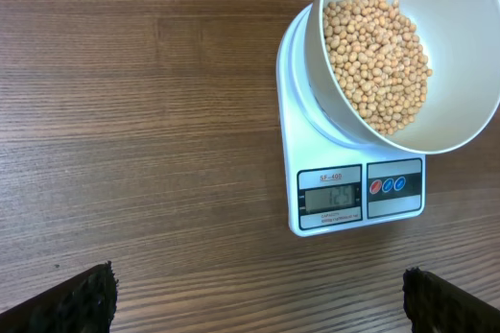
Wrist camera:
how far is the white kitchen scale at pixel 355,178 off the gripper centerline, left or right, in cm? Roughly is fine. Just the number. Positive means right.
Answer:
8
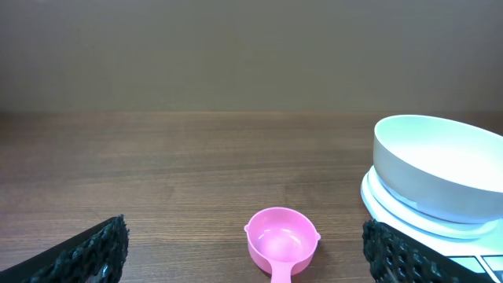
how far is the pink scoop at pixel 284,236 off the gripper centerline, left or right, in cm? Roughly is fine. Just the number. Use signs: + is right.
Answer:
4
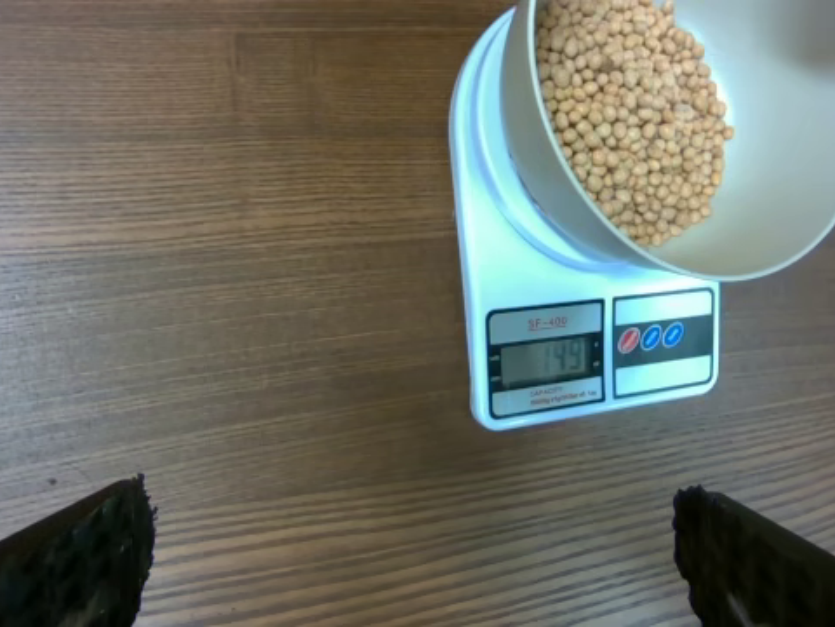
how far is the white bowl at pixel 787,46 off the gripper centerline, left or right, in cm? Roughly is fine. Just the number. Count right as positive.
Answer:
17
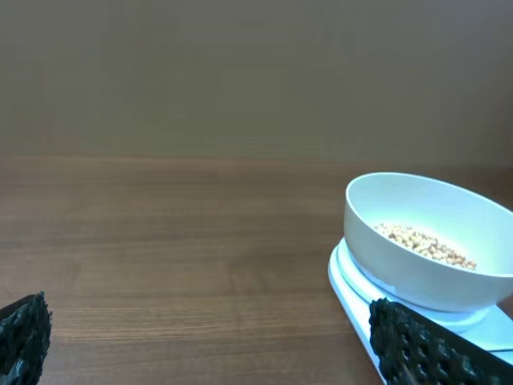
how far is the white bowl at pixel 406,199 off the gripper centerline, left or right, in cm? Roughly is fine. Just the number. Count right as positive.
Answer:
21
